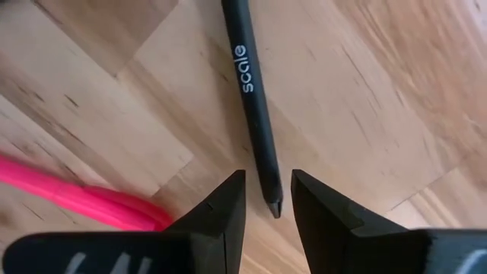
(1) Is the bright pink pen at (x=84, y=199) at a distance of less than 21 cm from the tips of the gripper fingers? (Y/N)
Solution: Y.
